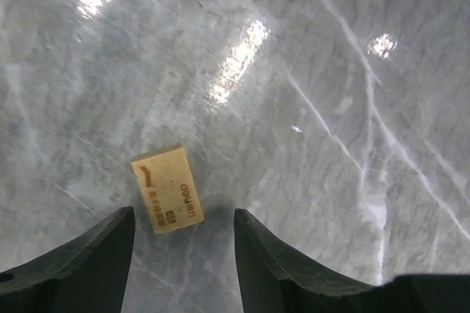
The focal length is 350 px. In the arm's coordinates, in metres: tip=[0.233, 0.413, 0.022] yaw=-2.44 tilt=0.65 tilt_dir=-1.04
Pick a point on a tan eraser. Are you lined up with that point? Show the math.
Tan eraser: pixel (167, 190)
Spot straight below the gripper: (182, 215)
Gap right in the picture: about -0.005 m
Gap up in the picture: about 0.014 m
Picture right, in the arm's axes = (cos(yaw), sin(yaw)) = (cos(-2.44), sin(-2.44)) = (-0.764, -0.645)
Picture up, in the arm's axes = (-sin(yaw), cos(yaw)) = (0.645, -0.764)
Move = gap right * picture right + gap up * picture up = -0.005 * (-0.764, -0.645) + 0.014 * (0.645, -0.764) = (0.013, -0.007) m
New position = tip + move = (0.233, 0.413) + (0.013, -0.007) = (0.246, 0.406) m
Length of the move = sqrt(0.013^2 + (-0.007)^2) = 0.015 m
Lined up (within 0.02 m)? 0.015 < 0.02, so yes
